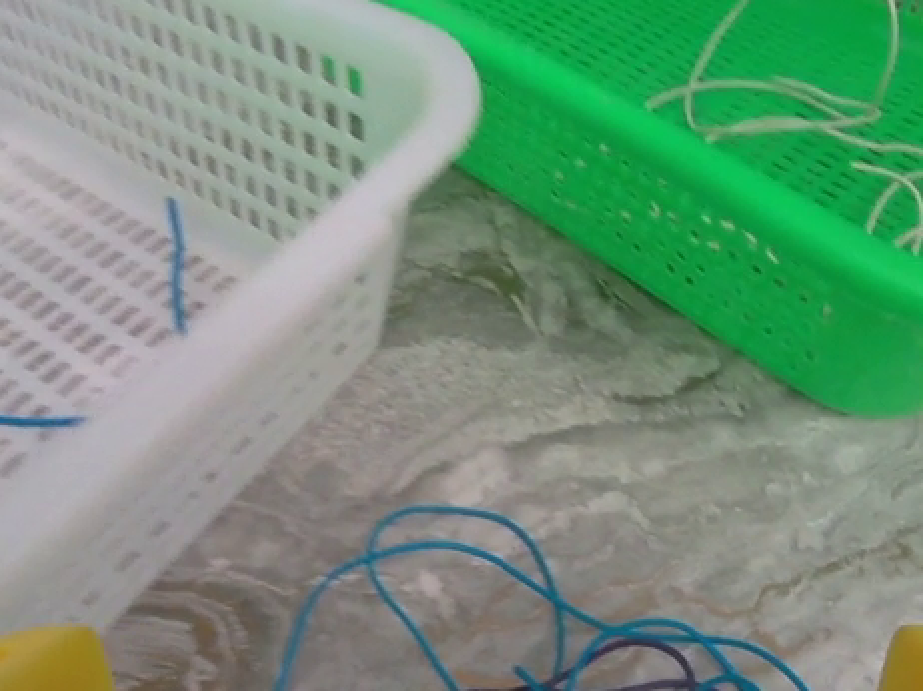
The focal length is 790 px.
Prompt: If the robot picked up the white basket at (56, 64), would it need to carry it left or right to reach the green basket at (584, 0)?
A) right
B) left
Response: A

Prompt: Does the gripper overshoot the green basket at (584, 0) with its fingertips when it advances 70 cm in its pointing direction?
A) No
B) Yes
Response: B

Prompt: If the gripper has to get closer to the green basket at (584, 0), which way should it move vertically in the image, down or up?
A) up
B) down
Response: A

